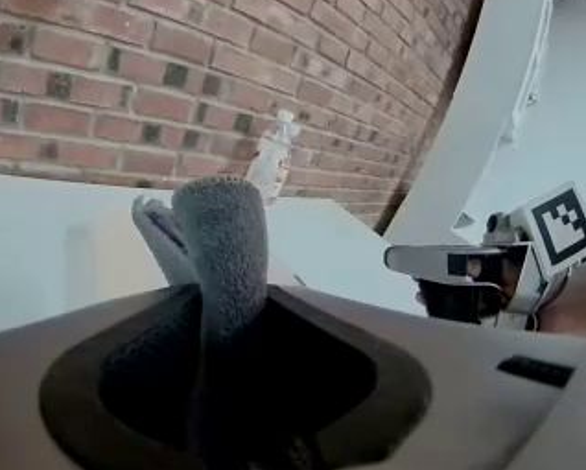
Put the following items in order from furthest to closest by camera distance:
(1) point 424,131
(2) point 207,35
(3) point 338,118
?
1. (1) point 424,131
2. (3) point 338,118
3. (2) point 207,35

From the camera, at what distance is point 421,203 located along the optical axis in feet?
4.060

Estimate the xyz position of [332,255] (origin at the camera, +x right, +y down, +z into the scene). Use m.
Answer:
(0.083, 0.043, 0.614)

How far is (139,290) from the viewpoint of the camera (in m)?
0.324

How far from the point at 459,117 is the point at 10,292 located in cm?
143.3

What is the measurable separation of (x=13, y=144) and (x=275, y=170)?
0.499 m

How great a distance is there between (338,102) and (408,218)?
2.452 ft

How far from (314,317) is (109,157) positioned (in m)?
0.498

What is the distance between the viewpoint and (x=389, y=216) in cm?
147.8

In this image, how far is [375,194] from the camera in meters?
1.206

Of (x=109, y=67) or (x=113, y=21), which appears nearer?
(x=113, y=21)

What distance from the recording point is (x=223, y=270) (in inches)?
3.66

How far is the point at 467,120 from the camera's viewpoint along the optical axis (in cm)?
105.0

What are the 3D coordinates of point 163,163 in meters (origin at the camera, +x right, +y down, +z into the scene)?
(-0.257, -0.135, 0.499)

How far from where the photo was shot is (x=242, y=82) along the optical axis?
19.53 inches

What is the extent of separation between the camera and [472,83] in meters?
1.002

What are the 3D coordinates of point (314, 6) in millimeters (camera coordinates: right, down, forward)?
(72, -488, 482)

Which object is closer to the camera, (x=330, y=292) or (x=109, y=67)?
(x=109, y=67)

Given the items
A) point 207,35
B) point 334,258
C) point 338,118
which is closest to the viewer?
point 207,35

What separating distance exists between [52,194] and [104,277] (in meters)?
0.194

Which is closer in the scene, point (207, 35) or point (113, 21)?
point (113, 21)

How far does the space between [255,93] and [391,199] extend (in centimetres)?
101.6

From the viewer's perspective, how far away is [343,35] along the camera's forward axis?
0.586 metres
